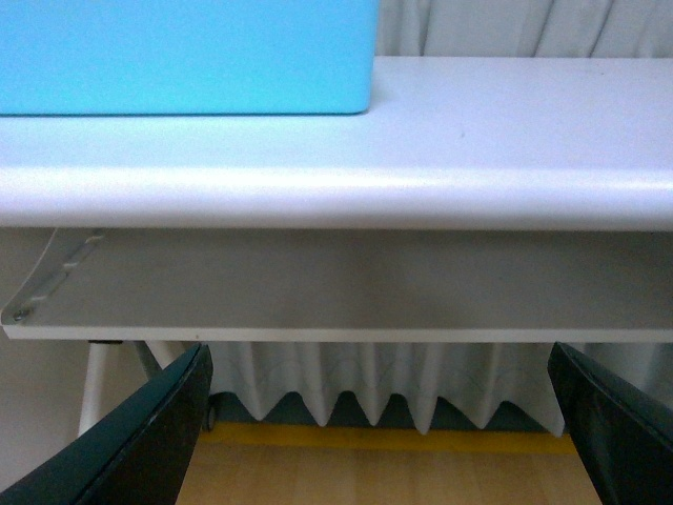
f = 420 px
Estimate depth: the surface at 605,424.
3.2 in or so.

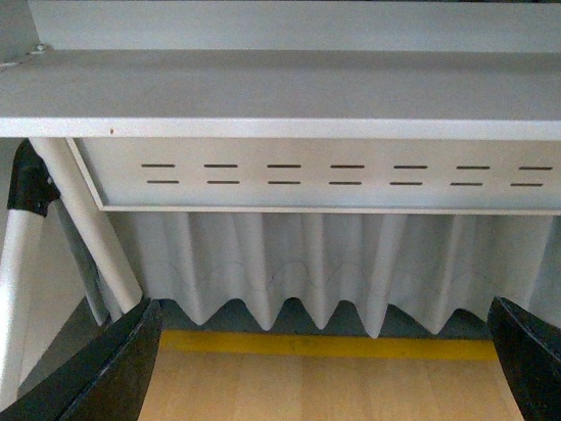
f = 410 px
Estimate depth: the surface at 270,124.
14.3 in or so.

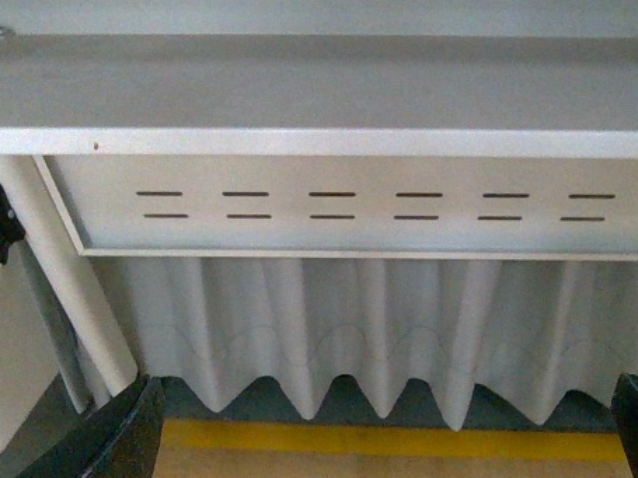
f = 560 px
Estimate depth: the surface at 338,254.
23.2 in or so.

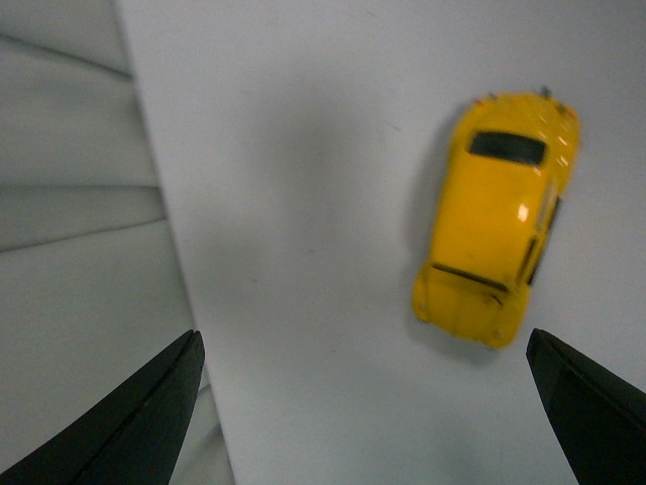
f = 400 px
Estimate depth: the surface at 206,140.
9.7 in or so.

